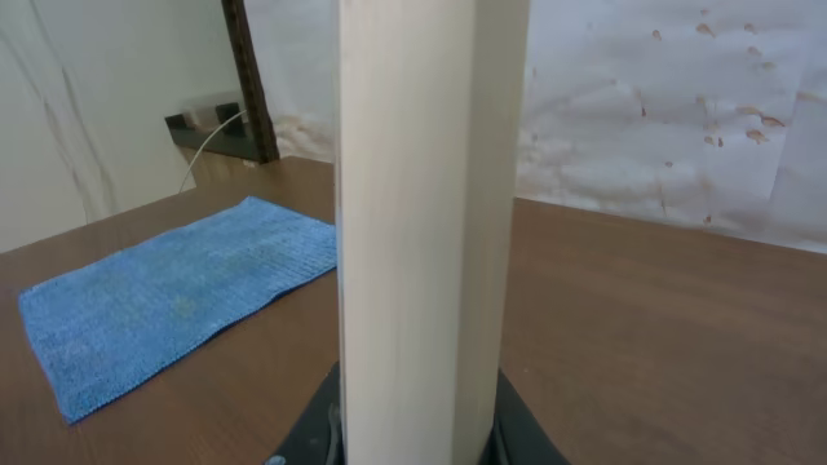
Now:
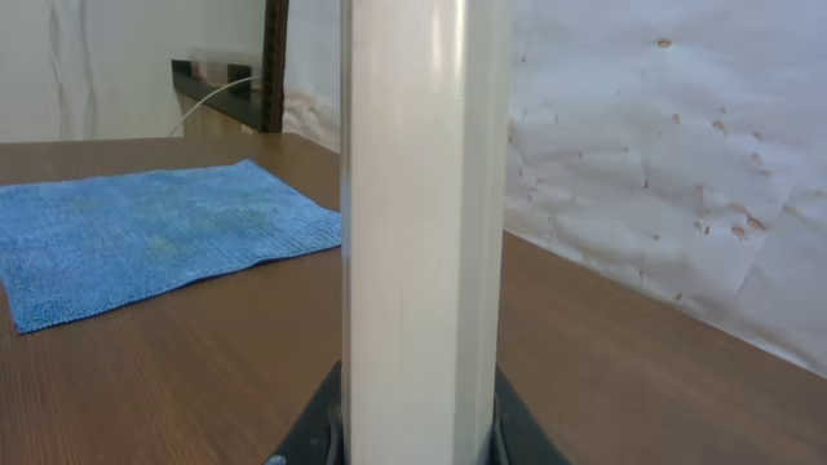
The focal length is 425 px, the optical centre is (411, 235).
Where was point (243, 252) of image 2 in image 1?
[260, 290]
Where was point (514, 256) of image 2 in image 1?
[526, 222]
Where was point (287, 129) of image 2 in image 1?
[284, 154]
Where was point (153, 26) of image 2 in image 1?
[138, 91]
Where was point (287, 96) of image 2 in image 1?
[274, 122]
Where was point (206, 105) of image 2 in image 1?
[206, 151]
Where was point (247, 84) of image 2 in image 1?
[238, 120]
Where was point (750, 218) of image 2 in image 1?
[764, 118]
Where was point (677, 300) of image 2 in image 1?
[708, 222]
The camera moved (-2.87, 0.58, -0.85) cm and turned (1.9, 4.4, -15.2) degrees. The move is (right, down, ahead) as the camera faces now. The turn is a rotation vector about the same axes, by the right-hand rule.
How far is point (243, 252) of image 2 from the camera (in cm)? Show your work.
Match in image 1: (260, 290)
Lens distortion: small
Corrected for the turn = (260, 290) rotated by (-1.9, -4.4, 15.2) degrees = (210, 259)
Shift in x = 210 − 243 = -33 px
Pixels from centre = 210 − 411 = -201 px
Depth = (focal length × move right − pixels from centre × move ahead) ÷ shift = (425 × (-2.87) − (-201) × (-0.85)) ÷ (-33) = (-1219.75 − 170.85) ÷ (-33) = -1390.6 ÷ (-33) = 42.1 cm
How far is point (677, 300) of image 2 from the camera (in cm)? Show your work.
Match in image 1: (708, 222)
Lens distortion: small
Corrected for the turn = (708, 222) rotated by (-1.9, -4.4, 15.2) degrees = (654, 307)
Shift in x = 654 − 677 = -23 px
Pixels from centre = 654 − 411 = 243 px
Depth = (focal length × move right − pixels from centre × move ahead) ÷ shift = (425 × (-2.87) − 243 × (-0.85)) ÷ (-23) = (-1219.75 − (-206.55)) ÷ (-23) = -1013.2 ÷ (-23) = 44.1 cm
